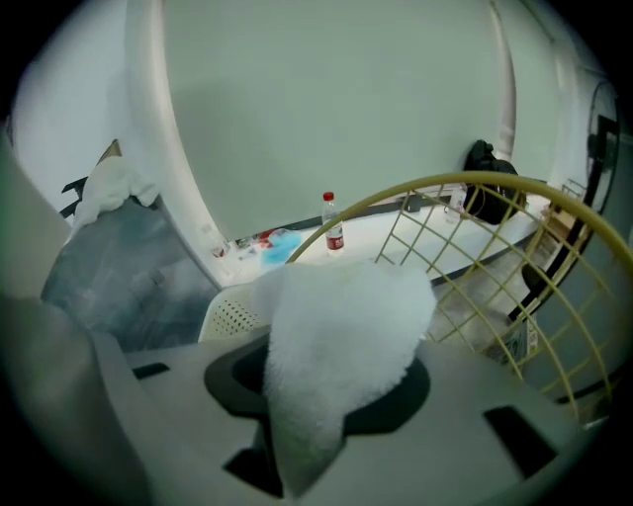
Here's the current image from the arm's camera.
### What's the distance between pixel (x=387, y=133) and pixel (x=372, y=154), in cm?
10.3

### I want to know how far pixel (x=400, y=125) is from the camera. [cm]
42.0

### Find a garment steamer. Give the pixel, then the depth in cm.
Not in the image

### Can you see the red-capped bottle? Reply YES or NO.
YES

